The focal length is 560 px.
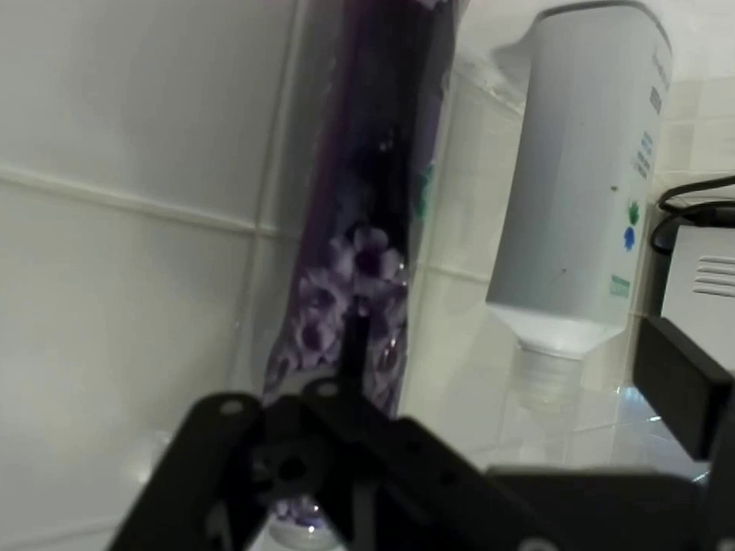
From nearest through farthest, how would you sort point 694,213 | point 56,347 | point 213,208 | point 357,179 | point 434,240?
1. point 357,179
2. point 56,347
3. point 213,208
4. point 434,240
5. point 694,213

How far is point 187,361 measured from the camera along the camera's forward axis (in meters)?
0.216

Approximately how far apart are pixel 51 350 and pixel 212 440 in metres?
0.108

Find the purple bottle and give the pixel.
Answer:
(369, 190)

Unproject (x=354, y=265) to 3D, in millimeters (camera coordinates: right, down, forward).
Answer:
(-4, -3, 162)

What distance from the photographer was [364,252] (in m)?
0.162

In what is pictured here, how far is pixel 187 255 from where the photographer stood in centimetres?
21.0

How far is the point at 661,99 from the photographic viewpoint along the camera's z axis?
0.232 metres

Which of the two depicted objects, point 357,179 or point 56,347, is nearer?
point 357,179

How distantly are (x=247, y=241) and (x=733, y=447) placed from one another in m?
0.181

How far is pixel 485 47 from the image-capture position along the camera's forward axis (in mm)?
276

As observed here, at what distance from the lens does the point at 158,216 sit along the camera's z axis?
20.1 centimetres

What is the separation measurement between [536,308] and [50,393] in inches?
6.79

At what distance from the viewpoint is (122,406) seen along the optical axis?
0.201 meters

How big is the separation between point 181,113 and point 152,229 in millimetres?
42

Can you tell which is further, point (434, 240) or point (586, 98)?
point (434, 240)

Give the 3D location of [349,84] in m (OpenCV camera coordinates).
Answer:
(-0.005, -0.056, 0.166)

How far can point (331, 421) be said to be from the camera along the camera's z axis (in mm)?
107
